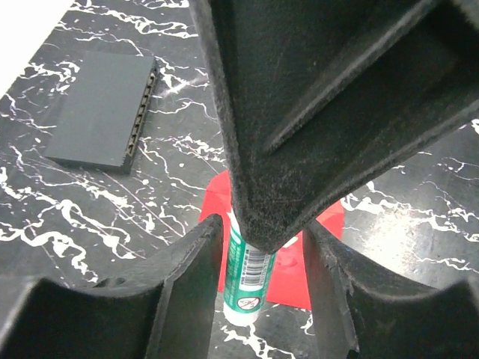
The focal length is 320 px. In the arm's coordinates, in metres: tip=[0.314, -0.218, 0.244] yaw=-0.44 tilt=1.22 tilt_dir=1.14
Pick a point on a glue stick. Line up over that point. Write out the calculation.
Glue stick: pixel (249, 262)
Where the gripper would land: (261, 221)
Gap right in the image ≈ -0.003 m
Gap up in the image ≈ -0.021 m
Image right, in the arm's axes = (cos(yaw), sin(yaw)) = (cos(-0.44), sin(-0.44)) = (0.905, -0.426)
Image up, in the arm's axes = (-sin(yaw), cos(yaw)) = (0.426, 0.905)
Move = gap right × image right + gap up × image up = -0.003 × (0.905, -0.426) + (-0.021) × (0.426, 0.905) = (-0.012, -0.018) m
Target = tip + move = (0.314, -0.218) + (-0.012, -0.018) = (0.302, -0.236) m
Distance to move = √((-0.012)² + (-0.018)²) = 0.022 m
Already lined up (within 0.02 m)? 0.022 ≥ 0.02, so no
